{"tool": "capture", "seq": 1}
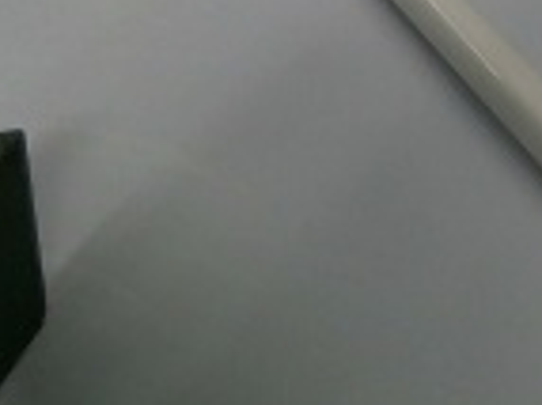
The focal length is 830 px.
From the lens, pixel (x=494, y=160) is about 10.2 cm away.
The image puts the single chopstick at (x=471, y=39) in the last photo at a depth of 10.8 cm.
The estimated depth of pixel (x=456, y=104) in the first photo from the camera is 10.5 cm.
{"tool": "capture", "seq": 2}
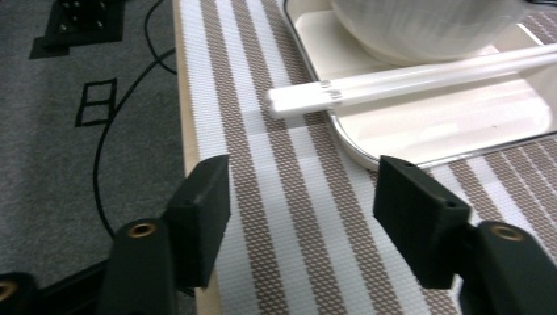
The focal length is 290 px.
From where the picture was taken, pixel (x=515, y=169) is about 15.3 cm away.
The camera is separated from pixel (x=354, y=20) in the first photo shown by 11.1 cm.
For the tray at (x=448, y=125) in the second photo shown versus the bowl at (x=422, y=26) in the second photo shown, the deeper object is the tray.
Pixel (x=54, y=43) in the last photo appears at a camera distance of 114.0 cm.
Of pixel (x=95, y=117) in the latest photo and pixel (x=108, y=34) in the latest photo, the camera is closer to pixel (x=95, y=117) in the latest photo.
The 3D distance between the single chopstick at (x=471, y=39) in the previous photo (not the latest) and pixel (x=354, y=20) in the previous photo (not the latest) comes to 1.6 cm.
